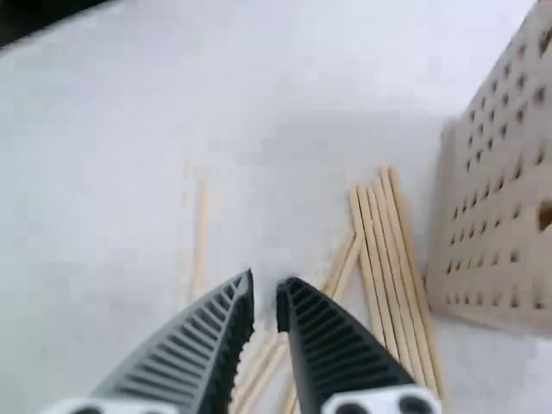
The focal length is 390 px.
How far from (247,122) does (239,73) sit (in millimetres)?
44

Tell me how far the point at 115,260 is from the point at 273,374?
0.477ft

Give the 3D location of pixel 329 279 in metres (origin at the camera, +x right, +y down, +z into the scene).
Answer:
(0.042, 0.054, 0.276)

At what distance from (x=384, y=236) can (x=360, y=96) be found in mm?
117

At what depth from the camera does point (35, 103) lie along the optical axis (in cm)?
34.0

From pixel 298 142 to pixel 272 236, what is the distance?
0.257 feet

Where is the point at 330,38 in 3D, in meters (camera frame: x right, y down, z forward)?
(0.051, -0.137, 0.327)

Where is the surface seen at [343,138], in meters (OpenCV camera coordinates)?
(0.059, -0.051, 0.308)

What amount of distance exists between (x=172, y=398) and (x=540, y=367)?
0.861 feet

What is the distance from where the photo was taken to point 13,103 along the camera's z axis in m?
0.34

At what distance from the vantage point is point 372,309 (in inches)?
10.33

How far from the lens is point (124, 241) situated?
0.994ft

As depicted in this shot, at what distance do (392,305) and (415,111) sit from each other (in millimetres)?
152

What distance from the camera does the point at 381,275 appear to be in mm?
269

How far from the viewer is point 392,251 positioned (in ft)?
0.89

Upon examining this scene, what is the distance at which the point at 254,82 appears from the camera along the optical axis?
325 mm

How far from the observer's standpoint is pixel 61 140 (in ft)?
1.09

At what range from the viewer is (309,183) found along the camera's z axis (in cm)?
30.1
